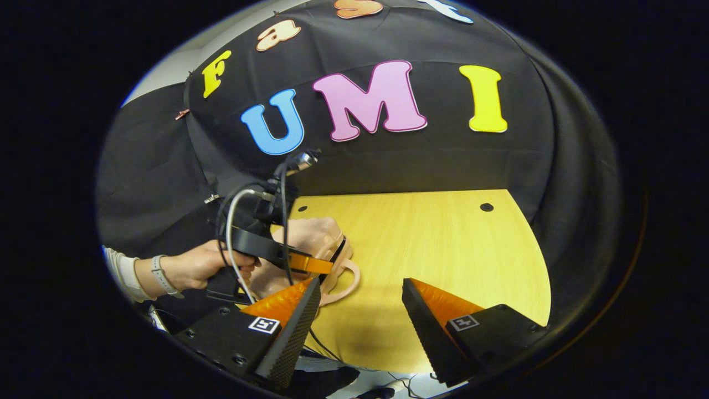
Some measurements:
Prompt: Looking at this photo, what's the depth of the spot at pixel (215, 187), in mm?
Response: 797 millimetres

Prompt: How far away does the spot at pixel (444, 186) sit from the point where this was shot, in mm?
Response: 696 millimetres

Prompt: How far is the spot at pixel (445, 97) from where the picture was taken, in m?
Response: 0.433 metres

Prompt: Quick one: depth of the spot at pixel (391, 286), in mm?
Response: 413 millimetres

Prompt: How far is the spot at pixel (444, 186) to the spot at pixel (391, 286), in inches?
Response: 20.6 inches

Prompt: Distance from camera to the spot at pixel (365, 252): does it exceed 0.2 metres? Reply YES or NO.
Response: YES

